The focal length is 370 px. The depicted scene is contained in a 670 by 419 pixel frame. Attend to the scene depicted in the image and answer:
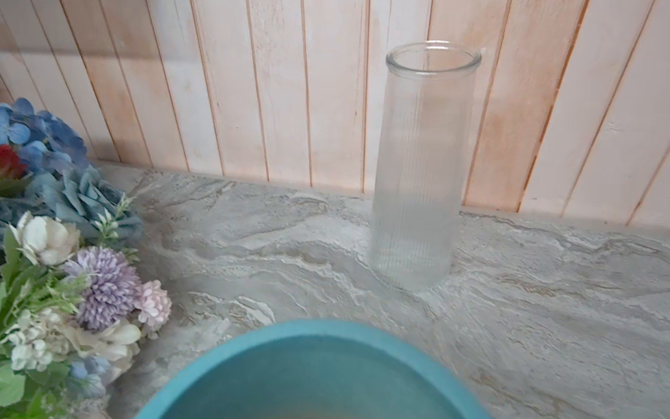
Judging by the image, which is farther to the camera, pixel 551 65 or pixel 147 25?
pixel 147 25

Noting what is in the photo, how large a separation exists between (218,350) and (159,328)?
1.065ft

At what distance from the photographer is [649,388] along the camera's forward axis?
297 millimetres

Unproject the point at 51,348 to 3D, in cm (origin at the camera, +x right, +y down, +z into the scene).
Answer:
(-20.0, 9.2, 24.2)

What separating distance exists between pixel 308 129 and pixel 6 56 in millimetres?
506

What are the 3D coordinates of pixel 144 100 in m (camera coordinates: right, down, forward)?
(-0.289, -0.153, 0.548)

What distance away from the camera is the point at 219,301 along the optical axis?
36.6 centimetres

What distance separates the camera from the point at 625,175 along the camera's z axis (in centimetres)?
44.1

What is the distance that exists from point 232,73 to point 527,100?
0.359 metres

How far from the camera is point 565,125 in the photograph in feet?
1.409

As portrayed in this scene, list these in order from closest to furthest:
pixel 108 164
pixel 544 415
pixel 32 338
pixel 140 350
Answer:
1. pixel 32 338
2. pixel 544 415
3. pixel 140 350
4. pixel 108 164

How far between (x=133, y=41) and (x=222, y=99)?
139 mm

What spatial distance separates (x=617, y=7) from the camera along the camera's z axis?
1.205 feet

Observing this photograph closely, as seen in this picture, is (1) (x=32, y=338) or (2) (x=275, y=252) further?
(2) (x=275, y=252)

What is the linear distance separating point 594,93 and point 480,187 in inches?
5.74

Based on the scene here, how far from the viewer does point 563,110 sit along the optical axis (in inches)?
16.64

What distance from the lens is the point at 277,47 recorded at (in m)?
0.461

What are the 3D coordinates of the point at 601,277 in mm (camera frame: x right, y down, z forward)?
(262, 65, 382)

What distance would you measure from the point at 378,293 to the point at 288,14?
315 mm

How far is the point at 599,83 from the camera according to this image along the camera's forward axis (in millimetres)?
402

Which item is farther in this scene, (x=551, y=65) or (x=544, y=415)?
(x=551, y=65)

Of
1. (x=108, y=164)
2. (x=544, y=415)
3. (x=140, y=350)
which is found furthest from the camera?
(x=108, y=164)

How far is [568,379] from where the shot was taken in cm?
30.2
